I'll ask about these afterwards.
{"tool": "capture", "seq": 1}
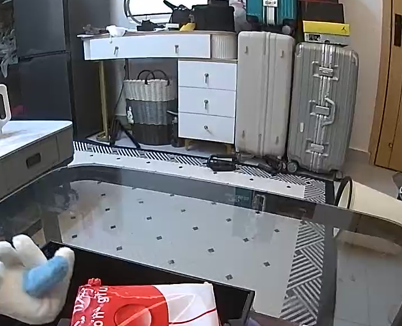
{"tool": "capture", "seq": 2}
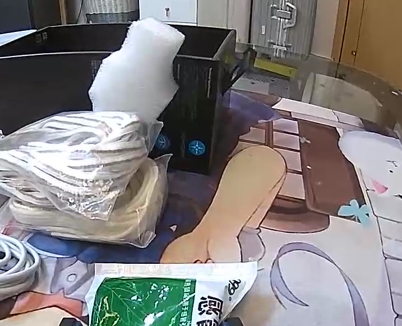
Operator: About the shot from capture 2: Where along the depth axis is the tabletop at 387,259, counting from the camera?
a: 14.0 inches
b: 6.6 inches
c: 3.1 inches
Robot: b: 6.6 inches
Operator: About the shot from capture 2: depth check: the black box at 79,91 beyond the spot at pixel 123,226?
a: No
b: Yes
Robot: b: Yes
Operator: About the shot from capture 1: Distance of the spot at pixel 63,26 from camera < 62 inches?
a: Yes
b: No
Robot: b: No
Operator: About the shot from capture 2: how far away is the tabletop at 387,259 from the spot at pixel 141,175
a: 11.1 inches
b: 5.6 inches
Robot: b: 5.6 inches
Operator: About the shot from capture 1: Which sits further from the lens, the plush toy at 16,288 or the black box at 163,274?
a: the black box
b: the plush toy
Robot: a: the black box
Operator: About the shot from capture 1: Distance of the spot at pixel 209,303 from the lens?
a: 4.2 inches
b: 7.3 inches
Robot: a: 4.2 inches
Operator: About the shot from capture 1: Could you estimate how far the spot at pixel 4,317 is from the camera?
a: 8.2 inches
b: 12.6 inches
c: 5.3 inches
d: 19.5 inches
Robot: a: 8.2 inches
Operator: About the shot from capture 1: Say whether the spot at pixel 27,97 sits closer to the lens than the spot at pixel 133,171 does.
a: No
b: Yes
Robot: a: No
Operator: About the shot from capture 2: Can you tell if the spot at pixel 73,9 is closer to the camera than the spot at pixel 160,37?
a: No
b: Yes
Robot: a: No
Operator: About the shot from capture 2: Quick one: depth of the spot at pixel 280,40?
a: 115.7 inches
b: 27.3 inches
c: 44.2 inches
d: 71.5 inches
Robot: d: 71.5 inches
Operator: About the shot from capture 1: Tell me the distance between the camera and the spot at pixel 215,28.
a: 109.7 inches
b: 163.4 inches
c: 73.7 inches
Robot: c: 73.7 inches
